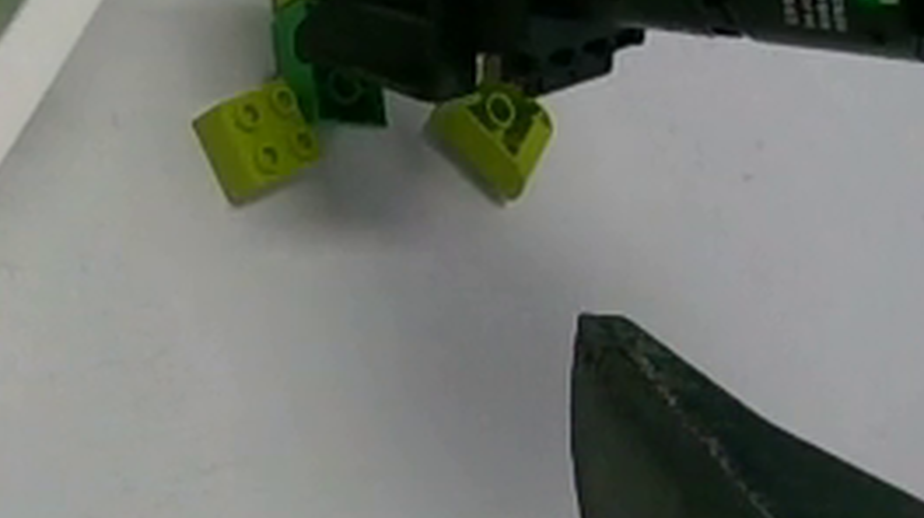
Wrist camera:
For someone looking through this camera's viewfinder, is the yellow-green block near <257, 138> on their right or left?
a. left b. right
a.
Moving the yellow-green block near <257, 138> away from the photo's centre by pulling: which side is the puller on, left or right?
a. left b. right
a.
